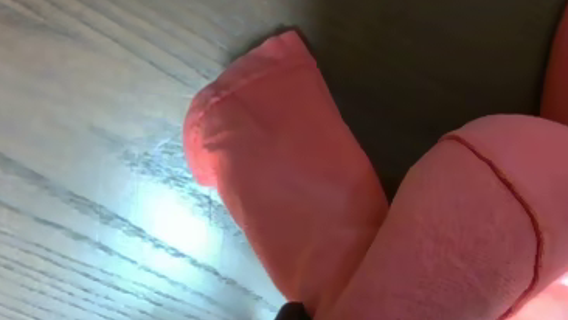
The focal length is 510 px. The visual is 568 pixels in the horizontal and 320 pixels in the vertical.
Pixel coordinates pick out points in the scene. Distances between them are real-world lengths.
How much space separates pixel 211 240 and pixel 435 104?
126 millimetres

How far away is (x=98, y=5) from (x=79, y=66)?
2.8 centimetres

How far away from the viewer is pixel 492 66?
0.235m

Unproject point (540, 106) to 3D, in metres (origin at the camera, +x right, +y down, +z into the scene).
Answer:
(0.127, -0.026, 0.239)

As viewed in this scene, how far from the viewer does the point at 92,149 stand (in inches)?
9.47

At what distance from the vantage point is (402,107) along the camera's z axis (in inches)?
9.38

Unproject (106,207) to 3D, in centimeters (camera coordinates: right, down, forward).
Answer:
(-8.4, 2.2, 24.6)

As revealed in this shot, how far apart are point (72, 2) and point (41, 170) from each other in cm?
7.8

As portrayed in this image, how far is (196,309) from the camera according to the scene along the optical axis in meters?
0.256

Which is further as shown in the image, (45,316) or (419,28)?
(45,316)

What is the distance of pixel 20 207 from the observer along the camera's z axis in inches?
9.66

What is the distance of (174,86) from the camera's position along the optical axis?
0.772ft

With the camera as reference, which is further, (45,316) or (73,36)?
(45,316)

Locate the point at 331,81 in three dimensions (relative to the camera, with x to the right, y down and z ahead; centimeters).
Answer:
(2.3, -3.7, 23.6)

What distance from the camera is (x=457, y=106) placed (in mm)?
238

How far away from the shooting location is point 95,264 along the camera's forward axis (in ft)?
0.824

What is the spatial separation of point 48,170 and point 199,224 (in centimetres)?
7.4

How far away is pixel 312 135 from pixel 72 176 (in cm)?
11.8

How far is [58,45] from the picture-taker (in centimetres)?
23.2
